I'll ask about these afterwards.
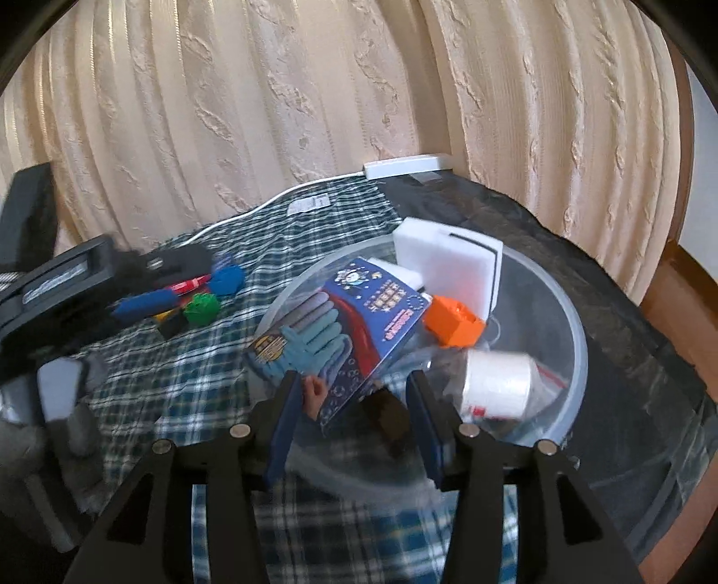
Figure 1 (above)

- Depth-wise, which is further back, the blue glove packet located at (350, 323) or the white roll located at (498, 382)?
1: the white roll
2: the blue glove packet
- 2
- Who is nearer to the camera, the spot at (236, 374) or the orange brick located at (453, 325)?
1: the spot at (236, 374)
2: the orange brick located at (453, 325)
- 2
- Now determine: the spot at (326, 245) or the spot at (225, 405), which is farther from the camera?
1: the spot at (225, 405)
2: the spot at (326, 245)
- 2
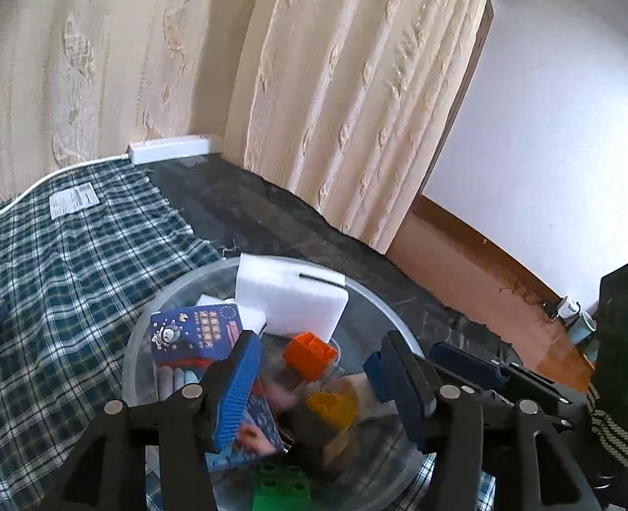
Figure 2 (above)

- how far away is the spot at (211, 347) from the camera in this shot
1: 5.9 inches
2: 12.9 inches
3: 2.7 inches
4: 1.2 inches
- 1
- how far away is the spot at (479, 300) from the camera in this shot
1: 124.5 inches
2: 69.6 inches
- 2
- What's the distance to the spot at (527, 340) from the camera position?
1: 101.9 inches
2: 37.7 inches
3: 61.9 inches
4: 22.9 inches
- 3
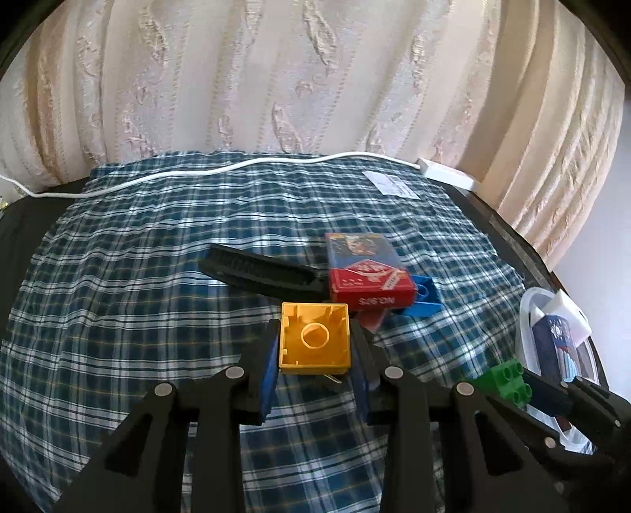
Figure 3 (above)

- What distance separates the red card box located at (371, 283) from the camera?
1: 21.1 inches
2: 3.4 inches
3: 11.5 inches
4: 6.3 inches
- 4
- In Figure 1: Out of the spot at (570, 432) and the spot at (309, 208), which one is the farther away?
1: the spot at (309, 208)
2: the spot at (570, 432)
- 1
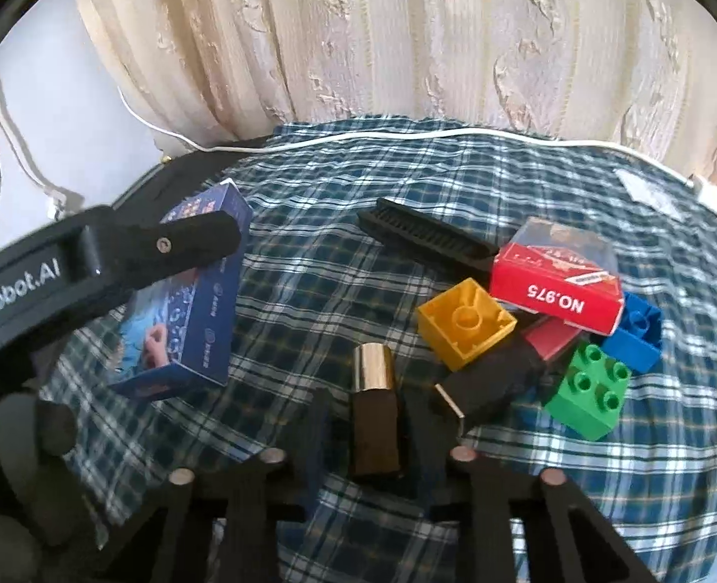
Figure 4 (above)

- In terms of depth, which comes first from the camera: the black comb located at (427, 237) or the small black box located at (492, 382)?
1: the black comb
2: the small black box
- 2
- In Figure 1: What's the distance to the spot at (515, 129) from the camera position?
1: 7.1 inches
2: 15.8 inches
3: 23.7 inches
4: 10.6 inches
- 2
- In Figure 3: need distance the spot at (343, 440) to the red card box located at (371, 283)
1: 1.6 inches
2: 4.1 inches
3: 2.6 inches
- 2
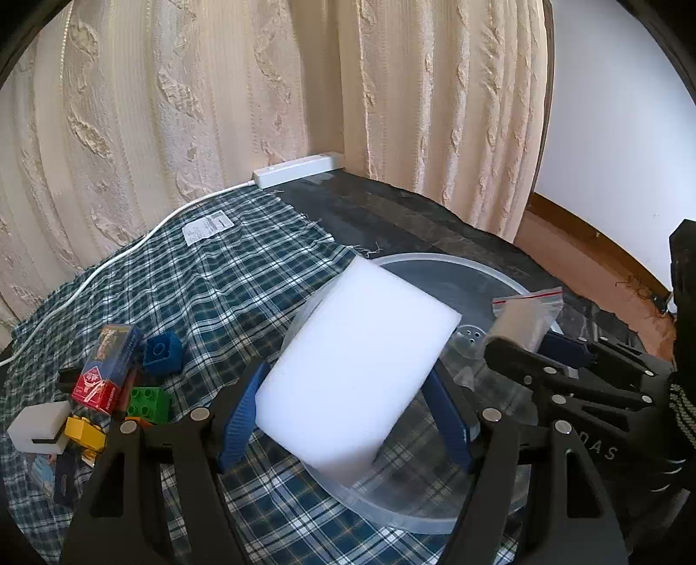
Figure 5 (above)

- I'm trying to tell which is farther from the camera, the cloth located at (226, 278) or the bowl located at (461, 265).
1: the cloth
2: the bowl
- 1
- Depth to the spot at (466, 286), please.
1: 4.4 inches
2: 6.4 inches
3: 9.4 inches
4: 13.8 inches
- 3
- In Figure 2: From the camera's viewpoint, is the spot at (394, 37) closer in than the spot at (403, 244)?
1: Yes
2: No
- 1
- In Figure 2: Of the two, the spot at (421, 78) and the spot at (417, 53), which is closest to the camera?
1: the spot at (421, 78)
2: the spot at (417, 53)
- 2
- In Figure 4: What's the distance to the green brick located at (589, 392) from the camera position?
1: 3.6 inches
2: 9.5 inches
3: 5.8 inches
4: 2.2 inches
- 1
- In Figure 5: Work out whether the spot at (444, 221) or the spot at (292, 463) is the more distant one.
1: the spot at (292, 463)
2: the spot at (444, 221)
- 2
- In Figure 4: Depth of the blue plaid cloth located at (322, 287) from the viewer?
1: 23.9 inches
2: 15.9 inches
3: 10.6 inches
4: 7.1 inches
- 4
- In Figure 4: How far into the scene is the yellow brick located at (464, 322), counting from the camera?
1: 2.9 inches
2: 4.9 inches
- 2
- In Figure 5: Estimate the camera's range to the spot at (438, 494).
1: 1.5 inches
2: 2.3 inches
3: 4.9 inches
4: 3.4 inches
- 3
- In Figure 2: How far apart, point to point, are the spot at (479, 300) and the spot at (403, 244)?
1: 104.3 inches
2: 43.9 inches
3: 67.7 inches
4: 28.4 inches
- 4
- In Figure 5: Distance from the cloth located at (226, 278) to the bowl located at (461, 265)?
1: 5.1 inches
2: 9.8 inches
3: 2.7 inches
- 2
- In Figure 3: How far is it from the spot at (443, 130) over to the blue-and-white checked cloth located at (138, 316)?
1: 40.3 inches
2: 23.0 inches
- 2
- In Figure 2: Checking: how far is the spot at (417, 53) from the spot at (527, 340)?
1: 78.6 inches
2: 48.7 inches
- 1
